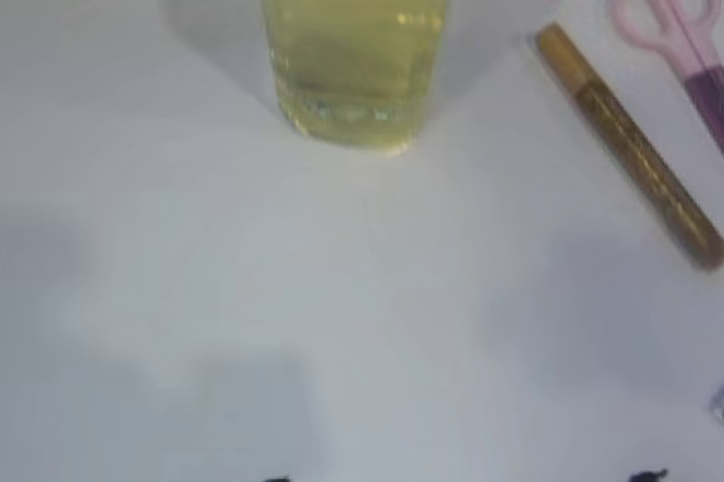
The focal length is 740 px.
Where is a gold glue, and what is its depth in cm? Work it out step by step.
Pixel: (630, 144)
Opposite edges: (542, 32), (719, 266)
Size in the image = sqrt((719 - 542)**2 + (266 - 32)**2) = 293 px
Actual size ~ 12.6 cm
Depth = focal length * actual size / size in the image = 740 * 12.6 / 293 = 31.8 cm
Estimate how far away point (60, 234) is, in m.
0.285
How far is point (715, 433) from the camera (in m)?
0.308
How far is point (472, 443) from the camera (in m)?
0.293
